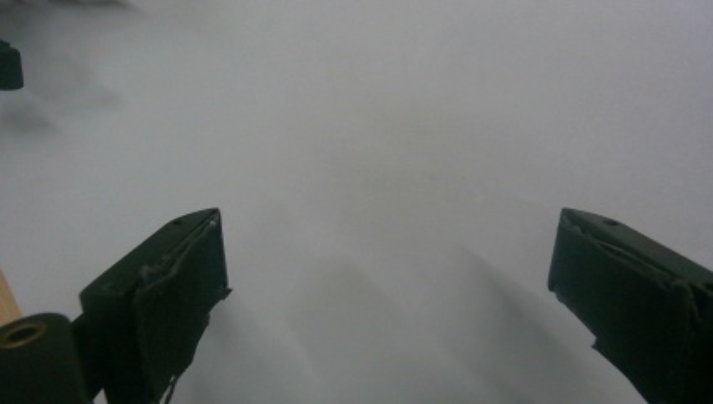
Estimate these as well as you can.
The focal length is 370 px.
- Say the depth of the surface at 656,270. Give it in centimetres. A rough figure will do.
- Estimated at 6 centimetres.
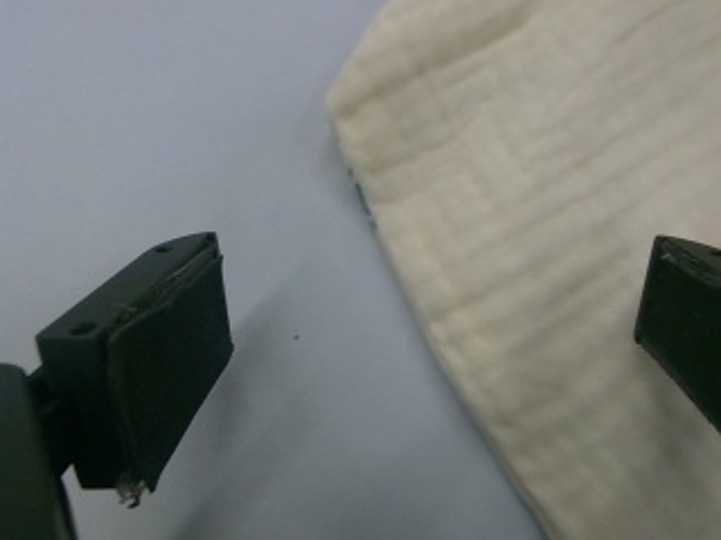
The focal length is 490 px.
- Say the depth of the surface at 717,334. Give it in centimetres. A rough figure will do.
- Estimated at 7 centimetres.
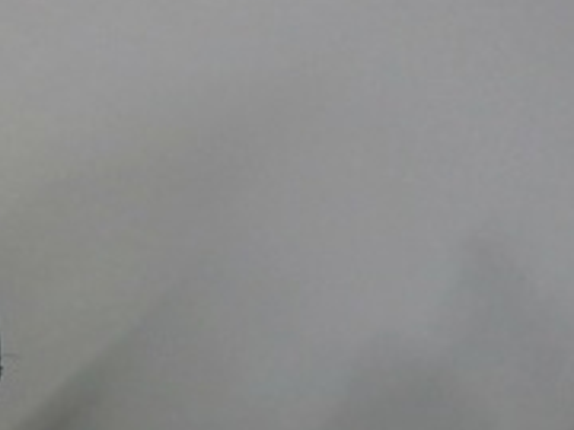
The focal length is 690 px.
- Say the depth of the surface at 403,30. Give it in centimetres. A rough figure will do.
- Estimated at 17 centimetres.
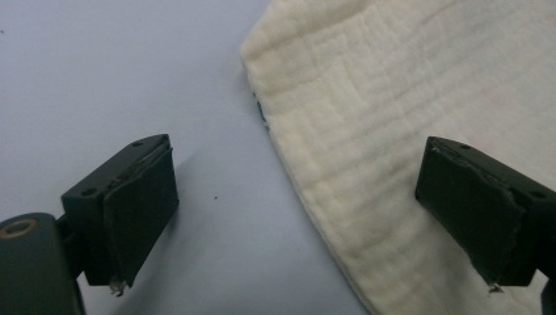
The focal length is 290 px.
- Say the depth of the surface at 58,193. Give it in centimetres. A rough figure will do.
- Estimated at 10 centimetres.
